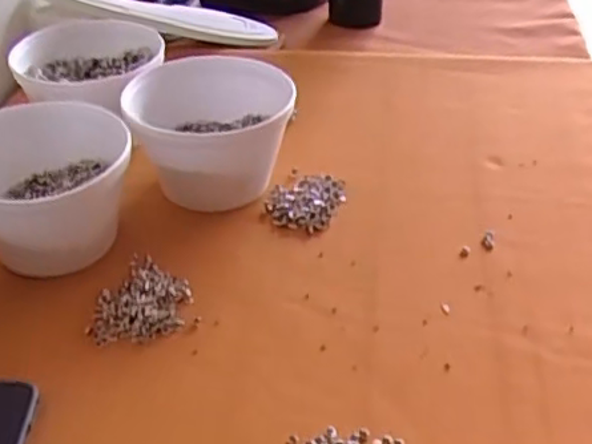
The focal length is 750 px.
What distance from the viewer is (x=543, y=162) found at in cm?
63.2

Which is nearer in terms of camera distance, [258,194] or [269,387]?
[269,387]

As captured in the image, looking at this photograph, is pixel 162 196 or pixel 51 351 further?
pixel 162 196

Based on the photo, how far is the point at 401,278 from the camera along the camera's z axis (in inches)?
20.60

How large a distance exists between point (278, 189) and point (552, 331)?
0.228 m

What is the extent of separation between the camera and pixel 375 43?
854 mm

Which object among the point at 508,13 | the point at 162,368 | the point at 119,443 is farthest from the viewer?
the point at 508,13

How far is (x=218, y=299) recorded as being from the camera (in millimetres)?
502

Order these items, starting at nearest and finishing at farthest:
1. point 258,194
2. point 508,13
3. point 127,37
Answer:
point 258,194 → point 127,37 → point 508,13

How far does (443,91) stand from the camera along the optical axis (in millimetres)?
740

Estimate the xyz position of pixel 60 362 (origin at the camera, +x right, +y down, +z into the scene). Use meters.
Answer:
(-0.145, 0.086, 0.458)

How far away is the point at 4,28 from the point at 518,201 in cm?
53.4

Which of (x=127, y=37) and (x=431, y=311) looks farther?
(x=127, y=37)

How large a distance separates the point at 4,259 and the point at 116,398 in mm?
152

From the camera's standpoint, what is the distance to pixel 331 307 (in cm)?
49.6

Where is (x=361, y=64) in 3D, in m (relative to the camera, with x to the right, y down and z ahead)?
(0.068, -0.164, 0.789)

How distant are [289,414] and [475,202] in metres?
0.252

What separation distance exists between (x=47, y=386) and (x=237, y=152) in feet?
0.679

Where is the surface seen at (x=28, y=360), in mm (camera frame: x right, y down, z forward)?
(-166, 86, 460)

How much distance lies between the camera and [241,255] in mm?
532

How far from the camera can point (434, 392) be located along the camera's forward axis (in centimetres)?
44.4

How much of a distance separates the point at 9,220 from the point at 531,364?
1.096ft

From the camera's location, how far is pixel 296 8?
0.931 meters
